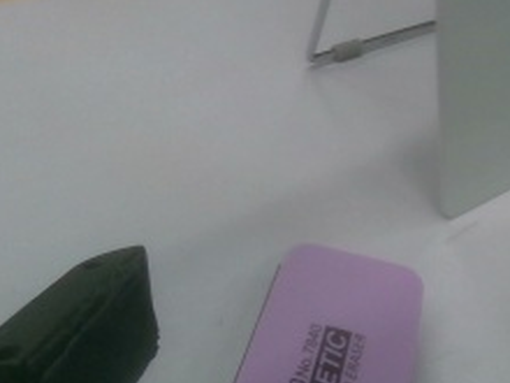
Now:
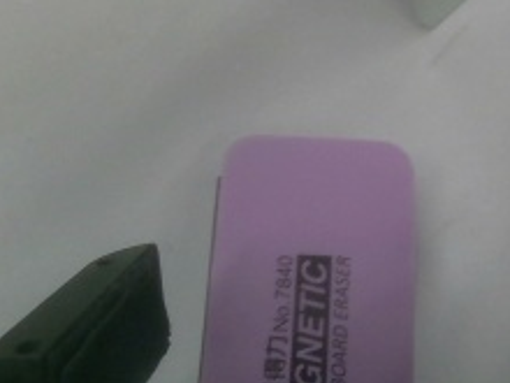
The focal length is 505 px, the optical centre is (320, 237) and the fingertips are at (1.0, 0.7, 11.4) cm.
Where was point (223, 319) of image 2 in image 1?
[258, 357]
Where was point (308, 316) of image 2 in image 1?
[325, 370]
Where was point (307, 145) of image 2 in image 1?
[347, 256]
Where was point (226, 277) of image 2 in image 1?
[267, 329]
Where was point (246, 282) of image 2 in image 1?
[283, 335]
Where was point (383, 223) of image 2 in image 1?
[396, 318]
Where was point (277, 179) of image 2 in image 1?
[321, 273]
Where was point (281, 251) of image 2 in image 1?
[314, 321]
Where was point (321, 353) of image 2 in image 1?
out of view
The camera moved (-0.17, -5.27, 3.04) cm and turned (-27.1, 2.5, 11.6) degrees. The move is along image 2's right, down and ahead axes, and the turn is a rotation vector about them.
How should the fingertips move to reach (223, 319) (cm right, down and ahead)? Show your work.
Same point in image 1: (258, 357)
Lens distortion: small
Corrected for the turn = (258, 357) rotated by (27.1, -2.5, -11.6) degrees = (237, 128)
Shift in y = 128 - 319 = -191 px
Pixels from centre = 128 - 237 = -109 px
Depth = (focal length · move down - pixels from centre · move ahead) / shift = (505 · (-5.27) - (-109) · 3.04) / (-191) = (-2661.35 - (-331.36)) / (-191) = -2329.99 / (-191) = 12.2 cm
Right of the camera = (x - centre x) · depth / focal length = (223 - 320) · 12.2 / 505 = -2.3 cm
Down from the camera = (y - centre y) · depth / focal length = (319 - 237) · 12.2 / 505 = 2.0 cm
From the fingertips = (right, down, depth) - fingertips = (-2.3, 2.0, 12.2) - (1.0, 0.7, 11.4) = (-3.3, 1.3, 0.8) cm
Between the fingers? maybe
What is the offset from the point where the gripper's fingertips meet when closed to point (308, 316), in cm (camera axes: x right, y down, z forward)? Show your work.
Same point in image 1: (325, 370)
Lens distortion: small
Corrected for the turn = (325, 370) rotated by (27.1, -2.5, -11.6) degrees = (305, 127)
Shift in y = 127 - 316 = -189 px
Pixels from centre = 127 - 237 = -110 px
Depth = (focal length · move down - pixels from centre · move ahead) / shift = (505 · (-5.27) - (-110) · 3.04) / (-189) = (-2661.35 - (-334.4)) / (-189) = -2326.95 / (-189) = 12.3 cm
Right of the camera = (x - centre x) · depth / focal length = (308 - 320) · 12.3 / 505 = -0.3 cm
Down from the camera = (y - centre y) · depth / focal length = (316 - 237) · 12.3 / 505 = 1.9 cm
From the fingertips = (right, down, depth) - fingertips = (-0.3, 1.9, 12.3) - (1.0, 0.7, 11.4) = (-1.3, 1.2, 0.9) cm
Between the fingers? maybe
